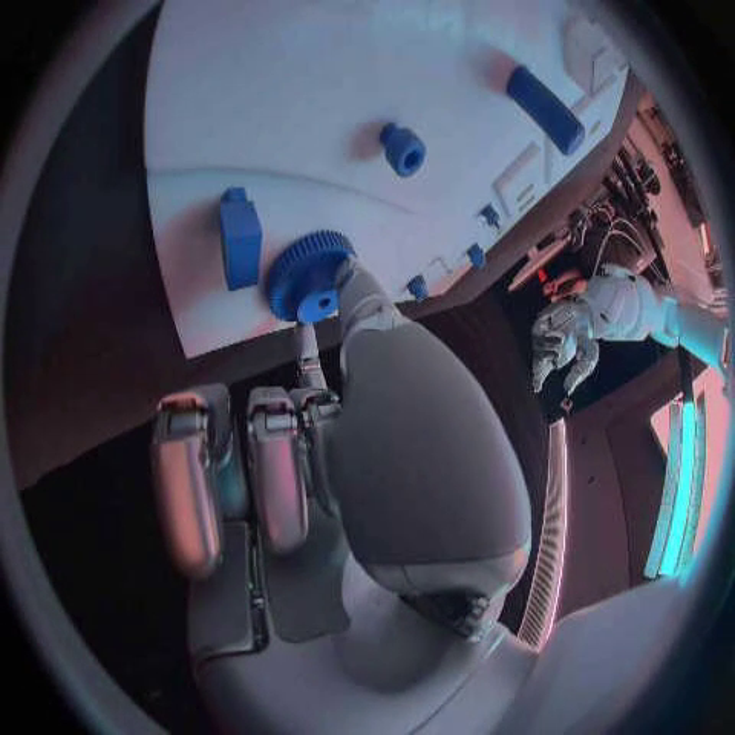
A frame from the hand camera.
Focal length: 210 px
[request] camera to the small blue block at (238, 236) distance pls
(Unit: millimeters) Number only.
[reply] 51
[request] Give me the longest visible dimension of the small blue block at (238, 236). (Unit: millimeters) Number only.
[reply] 31
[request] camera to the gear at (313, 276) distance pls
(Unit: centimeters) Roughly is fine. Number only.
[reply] 11
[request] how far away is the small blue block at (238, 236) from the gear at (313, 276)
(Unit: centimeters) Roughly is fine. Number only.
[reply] 6
